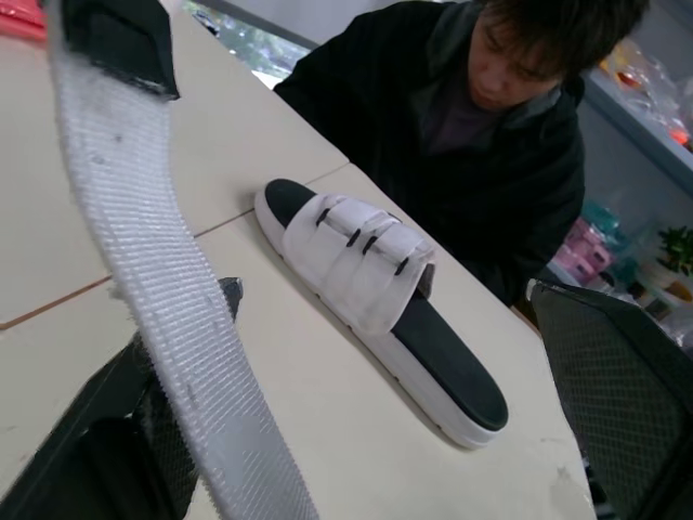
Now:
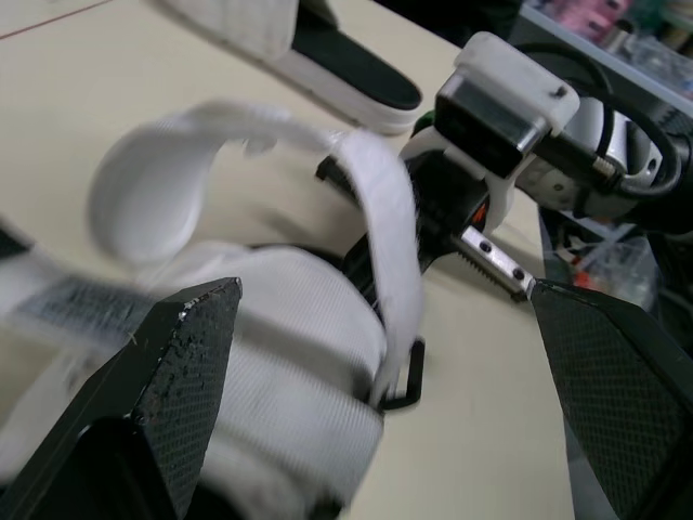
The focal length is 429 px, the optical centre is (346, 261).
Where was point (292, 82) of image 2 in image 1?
[378, 361]
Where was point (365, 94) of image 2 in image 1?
[457, 402]
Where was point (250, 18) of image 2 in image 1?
[357, 290]
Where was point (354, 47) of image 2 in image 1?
[440, 324]
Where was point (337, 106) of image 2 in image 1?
[420, 402]
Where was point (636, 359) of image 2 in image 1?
on the gripper
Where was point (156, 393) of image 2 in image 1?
on the gripper
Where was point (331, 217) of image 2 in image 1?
out of view
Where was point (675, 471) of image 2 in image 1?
on the gripper
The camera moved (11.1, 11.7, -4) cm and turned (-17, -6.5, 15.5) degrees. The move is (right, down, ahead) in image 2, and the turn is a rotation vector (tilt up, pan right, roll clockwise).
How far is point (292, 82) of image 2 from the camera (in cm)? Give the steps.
Same point in image 1: (378, 361)
Lens distortion: small
Corrected for the turn = (378, 361) rotated by (17, 6.5, -15.5) degrees = (435, 215)
Parallax in x = 435 - 292 = 143 px
Pixels from centre = 435 - 346 = 89 px
Depth = (focal length × move right - pixels from centre × move ahead) / parallax = (429 × 11.1 - 89 × (-4)) / 143 = (4761.9 - (-356)) / 143 = 5117.9 / 143 = 35.8 cm
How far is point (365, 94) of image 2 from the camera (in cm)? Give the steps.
Same point in image 1: (457, 402)
Lens distortion: small
Corrected for the turn = (457, 402) rotated by (17, 6.5, -15.5) degrees = (522, 233)
Parallax in x = 522 - 365 = 157 px
Pixels from centre = 522 - 346 = 176 px
Depth = (focal length × move right - pixels from centre × move ahead) / parallax = (429 × 11.1 - 176 × (-4)) / 157 = (4761.9 - (-704)) / 157 = 5465.9 / 157 = 34.8 cm
